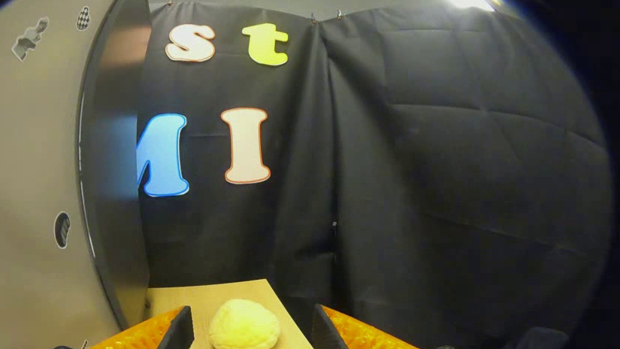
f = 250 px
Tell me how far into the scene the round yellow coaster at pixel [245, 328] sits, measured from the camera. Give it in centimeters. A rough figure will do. 37 centimetres
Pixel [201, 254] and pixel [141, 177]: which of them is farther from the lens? pixel [201, 254]
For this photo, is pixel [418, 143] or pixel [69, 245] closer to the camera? pixel [69, 245]
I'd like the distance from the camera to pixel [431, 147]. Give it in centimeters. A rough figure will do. 70 centimetres
